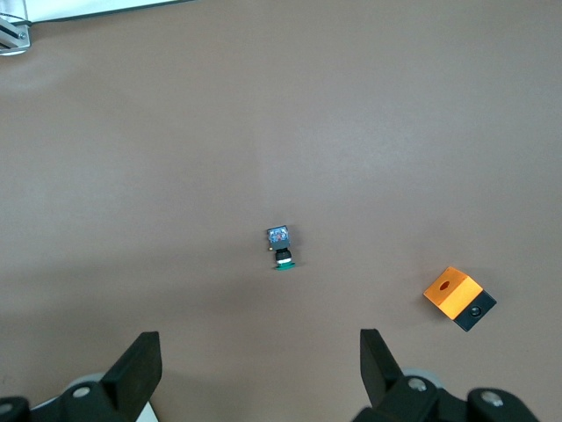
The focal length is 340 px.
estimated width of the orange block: 7.0 centimetres
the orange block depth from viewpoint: 55.5 centimetres
